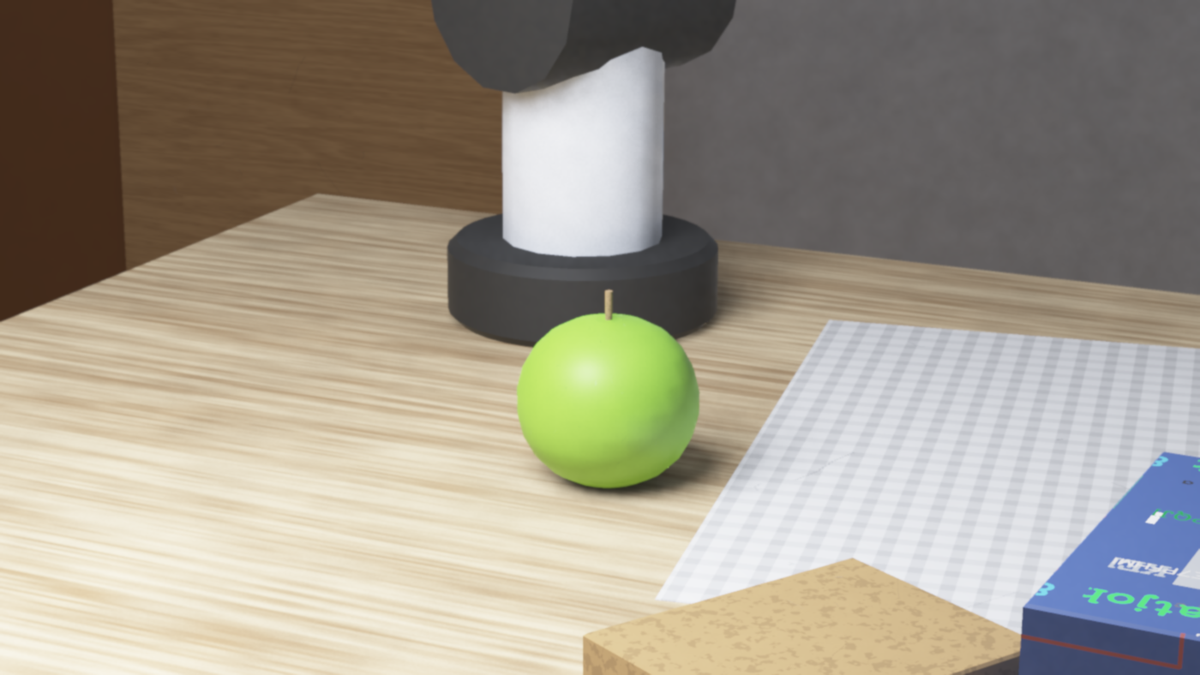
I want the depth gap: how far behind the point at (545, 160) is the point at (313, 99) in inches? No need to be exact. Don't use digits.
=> Forty-three inches.
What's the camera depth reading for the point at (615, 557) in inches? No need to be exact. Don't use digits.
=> Thirty-one inches.
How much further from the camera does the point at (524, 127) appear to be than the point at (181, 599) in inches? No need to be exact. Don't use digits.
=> Ten inches.
